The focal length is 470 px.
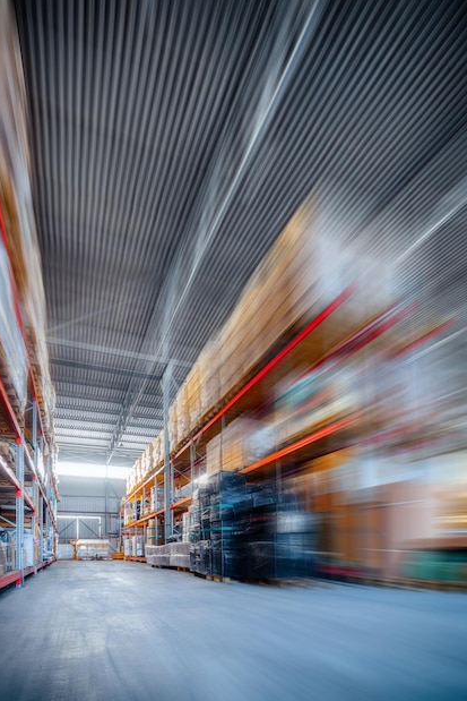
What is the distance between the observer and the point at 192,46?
4472 millimetres

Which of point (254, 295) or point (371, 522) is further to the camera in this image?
point (254, 295)

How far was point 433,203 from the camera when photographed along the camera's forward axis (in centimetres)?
651

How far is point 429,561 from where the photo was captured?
3983mm

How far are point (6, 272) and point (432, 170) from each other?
207 inches

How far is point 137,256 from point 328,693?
7.07 meters

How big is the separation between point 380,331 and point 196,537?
165 inches

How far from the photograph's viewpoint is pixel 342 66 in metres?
4.66

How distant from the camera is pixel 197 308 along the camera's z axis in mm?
9458

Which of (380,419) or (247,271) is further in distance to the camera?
(247,271)

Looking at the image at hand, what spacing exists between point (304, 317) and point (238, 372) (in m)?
1.89

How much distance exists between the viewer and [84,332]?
415 inches

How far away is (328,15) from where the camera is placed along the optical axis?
426cm

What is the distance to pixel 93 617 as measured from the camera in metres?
2.94

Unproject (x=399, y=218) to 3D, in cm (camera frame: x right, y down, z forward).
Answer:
(242, -192, 682)

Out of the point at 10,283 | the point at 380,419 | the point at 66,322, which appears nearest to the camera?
the point at 10,283

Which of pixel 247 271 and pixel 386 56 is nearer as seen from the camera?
pixel 386 56

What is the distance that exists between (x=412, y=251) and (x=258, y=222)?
258cm

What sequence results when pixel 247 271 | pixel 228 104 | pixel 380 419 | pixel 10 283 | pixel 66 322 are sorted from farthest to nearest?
pixel 66 322 → pixel 247 271 → pixel 228 104 → pixel 380 419 → pixel 10 283

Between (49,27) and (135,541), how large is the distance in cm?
1449

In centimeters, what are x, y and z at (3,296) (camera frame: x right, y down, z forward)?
(-169, -40, 345)

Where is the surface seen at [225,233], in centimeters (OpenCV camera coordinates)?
(-12, -179, 718)

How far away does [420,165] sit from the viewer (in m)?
5.91
